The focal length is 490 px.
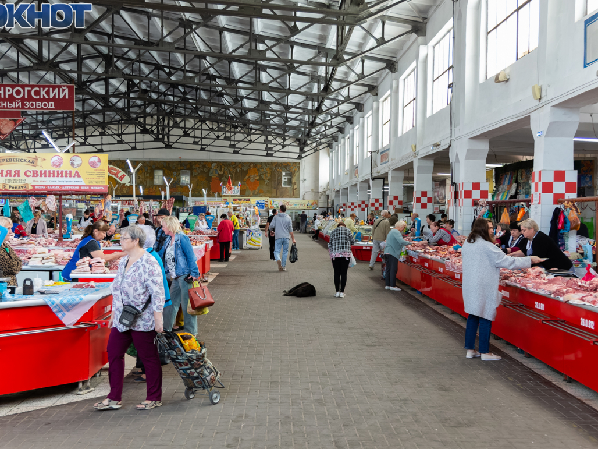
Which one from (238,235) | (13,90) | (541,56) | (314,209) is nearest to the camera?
(541,56)

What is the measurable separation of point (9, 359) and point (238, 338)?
2.97 meters

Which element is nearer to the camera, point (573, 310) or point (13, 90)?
point (573, 310)

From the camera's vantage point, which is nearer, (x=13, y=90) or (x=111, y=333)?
(x=111, y=333)

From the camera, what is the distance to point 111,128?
40626mm

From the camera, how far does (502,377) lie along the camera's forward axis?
4953 mm

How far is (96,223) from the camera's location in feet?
20.2

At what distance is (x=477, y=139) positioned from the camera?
11.6m

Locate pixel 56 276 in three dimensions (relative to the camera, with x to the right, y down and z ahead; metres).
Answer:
(-3.62, 0.77, 7.21)

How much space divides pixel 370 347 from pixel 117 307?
3325mm

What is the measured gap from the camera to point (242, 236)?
72.6 ft

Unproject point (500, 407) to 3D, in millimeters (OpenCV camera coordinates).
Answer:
(1682, 1527, 4175)

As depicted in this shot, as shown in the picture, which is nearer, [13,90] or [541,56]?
[541,56]

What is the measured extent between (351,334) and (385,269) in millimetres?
4674

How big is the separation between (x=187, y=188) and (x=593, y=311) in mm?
39858

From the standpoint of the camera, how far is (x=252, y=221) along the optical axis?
2622cm

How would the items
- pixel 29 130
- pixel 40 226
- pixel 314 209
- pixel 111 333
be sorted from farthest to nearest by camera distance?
1. pixel 314 209
2. pixel 29 130
3. pixel 40 226
4. pixel 111 333

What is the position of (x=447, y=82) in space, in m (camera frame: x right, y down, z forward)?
(4.02, -3.83, 13.51)

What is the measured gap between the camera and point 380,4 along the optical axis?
1093 cm

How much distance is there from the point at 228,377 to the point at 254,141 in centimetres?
3074

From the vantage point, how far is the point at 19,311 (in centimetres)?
394

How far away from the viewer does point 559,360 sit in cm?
489

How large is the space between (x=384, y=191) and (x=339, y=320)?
17403mm
